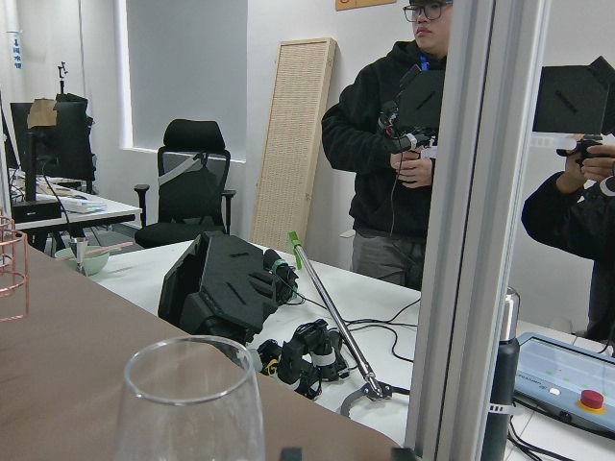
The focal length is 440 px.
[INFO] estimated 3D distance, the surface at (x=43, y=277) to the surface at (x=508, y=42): 35.7 inches.
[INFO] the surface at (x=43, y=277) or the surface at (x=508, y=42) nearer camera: The surface at (x=508, y=42).
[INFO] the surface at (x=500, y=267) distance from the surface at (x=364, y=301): 30.7 inches.
